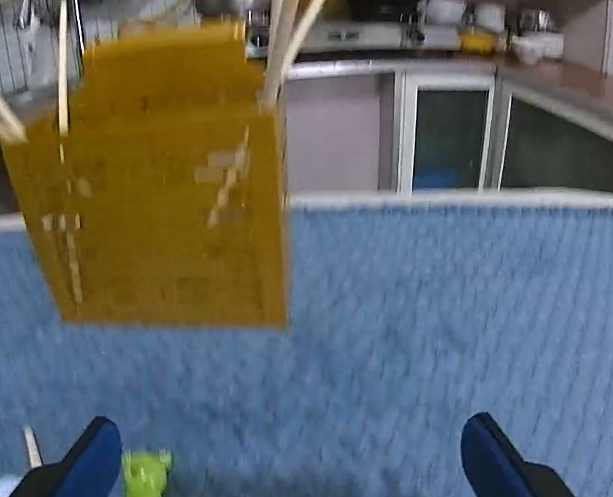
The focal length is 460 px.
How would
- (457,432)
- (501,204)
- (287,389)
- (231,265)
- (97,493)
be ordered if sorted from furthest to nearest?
(501,204), (231,265), (287,389), (457,432), (97,493)

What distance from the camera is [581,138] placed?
928 mm

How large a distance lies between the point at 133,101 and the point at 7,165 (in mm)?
90

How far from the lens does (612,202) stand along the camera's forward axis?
399 mm

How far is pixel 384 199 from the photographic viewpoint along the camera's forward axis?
403 mm

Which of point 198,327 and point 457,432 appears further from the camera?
point 198,327

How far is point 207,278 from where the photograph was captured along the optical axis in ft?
0.815

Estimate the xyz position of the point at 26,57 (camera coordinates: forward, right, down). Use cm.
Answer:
(121.1, -89.8, -64.9)

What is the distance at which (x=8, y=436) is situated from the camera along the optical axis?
0.190 metres

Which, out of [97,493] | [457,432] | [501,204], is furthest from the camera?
[501,204]

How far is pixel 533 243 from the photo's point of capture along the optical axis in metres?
0.340

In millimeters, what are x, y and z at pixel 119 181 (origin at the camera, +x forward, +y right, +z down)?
(217, -93, -35)

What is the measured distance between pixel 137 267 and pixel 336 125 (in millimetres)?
1013

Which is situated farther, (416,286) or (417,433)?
(416,286)

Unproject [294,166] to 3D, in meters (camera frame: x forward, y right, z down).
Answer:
(1.212, -0.031, -0.219)

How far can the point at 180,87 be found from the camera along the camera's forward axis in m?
0.264

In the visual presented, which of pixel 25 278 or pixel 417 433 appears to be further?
pixel 25 278

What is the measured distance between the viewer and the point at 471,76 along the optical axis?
1.148 metres

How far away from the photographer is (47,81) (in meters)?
1.270

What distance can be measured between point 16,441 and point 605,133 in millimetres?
1102

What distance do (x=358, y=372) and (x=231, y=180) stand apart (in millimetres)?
117

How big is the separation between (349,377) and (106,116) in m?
0.219

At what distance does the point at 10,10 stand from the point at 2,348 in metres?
1.490
